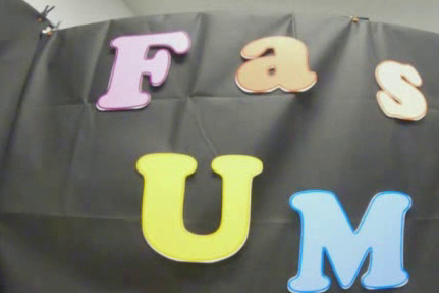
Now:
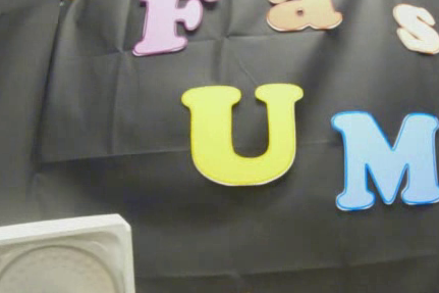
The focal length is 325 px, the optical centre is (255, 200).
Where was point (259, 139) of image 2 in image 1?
[211, 215]
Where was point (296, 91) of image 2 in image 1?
[256, 164]
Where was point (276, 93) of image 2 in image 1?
[234, 166]
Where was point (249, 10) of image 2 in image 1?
[218, 66]
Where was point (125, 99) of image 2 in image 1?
[83, 156]
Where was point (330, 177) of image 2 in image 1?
[284, 259]
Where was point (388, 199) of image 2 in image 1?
[346, 283]
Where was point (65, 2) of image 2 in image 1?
[43, 39]
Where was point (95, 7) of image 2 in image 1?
[68, 49]
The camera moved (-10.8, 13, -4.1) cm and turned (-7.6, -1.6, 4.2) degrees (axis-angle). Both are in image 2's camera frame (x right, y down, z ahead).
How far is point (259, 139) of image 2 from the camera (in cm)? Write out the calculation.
Same point in image 1: (211, 215)
Lens distortion: too large to triangulate
Estimated depth ~ 93.2 cm
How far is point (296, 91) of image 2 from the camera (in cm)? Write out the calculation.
Same point in image 1: (256, 164)
Lens distortion: too large to triangulate
Estimated depth ~ 91.7 cm
